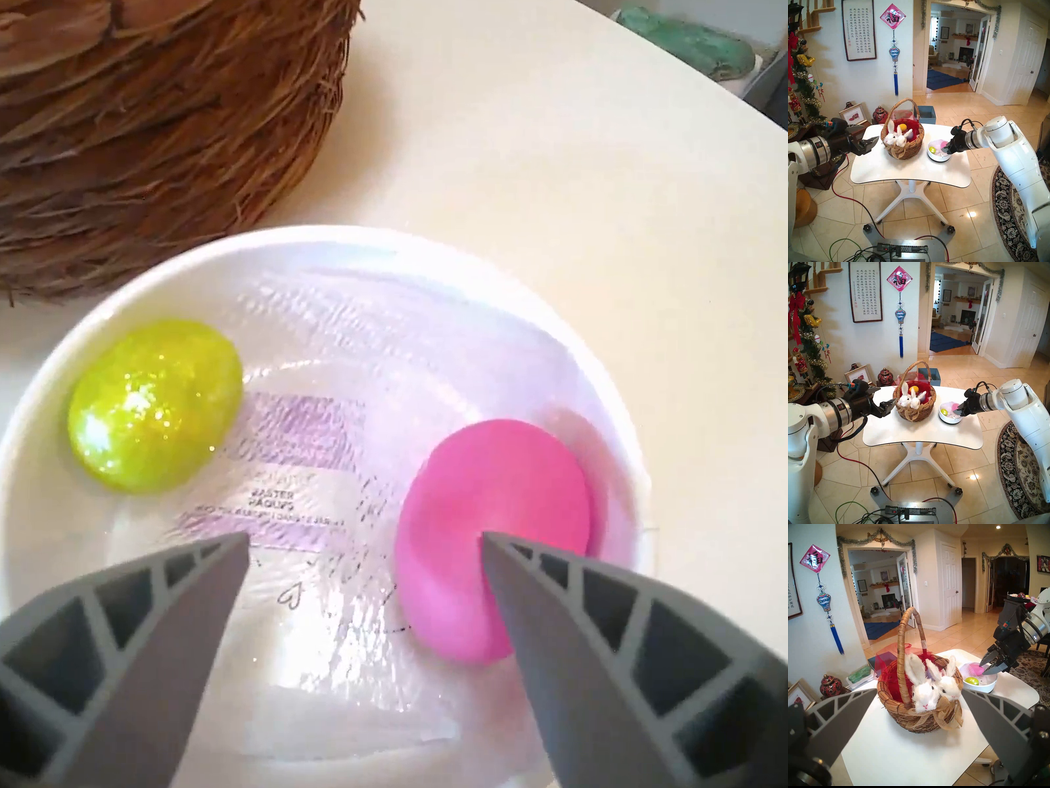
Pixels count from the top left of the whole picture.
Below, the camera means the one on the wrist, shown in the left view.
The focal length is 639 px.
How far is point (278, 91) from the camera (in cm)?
18.6
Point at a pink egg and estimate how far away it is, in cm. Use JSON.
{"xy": [502, 496], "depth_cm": 13.0}
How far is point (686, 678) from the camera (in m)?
0.08
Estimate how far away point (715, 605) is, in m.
0.17
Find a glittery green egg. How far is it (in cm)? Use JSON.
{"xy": [156, 420], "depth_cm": 13.7}
